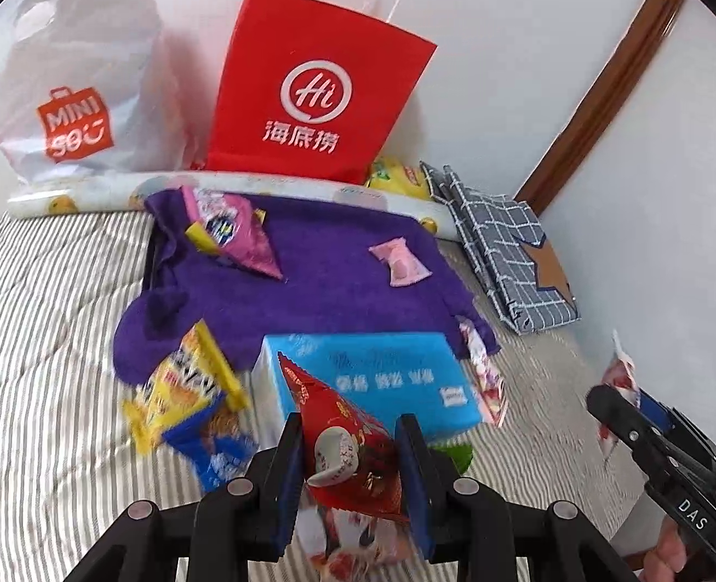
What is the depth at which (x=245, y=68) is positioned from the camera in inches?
12.11

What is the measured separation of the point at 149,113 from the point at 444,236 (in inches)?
17.81

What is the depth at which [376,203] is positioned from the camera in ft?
1.464

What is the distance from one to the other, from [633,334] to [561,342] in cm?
20.5

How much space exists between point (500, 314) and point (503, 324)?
0.015m

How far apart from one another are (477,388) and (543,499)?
0.485 ft

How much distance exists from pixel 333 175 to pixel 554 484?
0.479 meters

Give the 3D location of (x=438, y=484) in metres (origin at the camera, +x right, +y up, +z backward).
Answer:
(0.020, -0.046, -0.070)

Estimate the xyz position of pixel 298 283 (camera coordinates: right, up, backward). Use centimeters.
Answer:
(-5.9, 0.8, -33.3)

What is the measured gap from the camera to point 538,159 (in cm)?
66.9

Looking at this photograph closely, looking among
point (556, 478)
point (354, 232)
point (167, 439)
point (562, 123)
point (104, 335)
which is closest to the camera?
point (167, 439)

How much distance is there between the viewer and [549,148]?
64.5 cm

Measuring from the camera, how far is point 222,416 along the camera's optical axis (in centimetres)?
18.9

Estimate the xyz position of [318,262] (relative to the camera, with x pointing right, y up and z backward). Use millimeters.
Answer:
(-43, 31, -366)

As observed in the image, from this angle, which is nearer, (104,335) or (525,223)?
(104,335)

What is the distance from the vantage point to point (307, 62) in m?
0.324

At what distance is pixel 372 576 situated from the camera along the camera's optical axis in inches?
6.67

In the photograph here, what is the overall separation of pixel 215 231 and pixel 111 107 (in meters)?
0.201

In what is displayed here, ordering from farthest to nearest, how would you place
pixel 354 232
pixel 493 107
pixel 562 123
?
pixel 562 123 > pixel 493 107 > pixel 354 232

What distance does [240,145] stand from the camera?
383mm

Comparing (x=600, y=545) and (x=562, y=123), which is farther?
(x=562, y=123)

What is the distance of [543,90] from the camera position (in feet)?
1.709
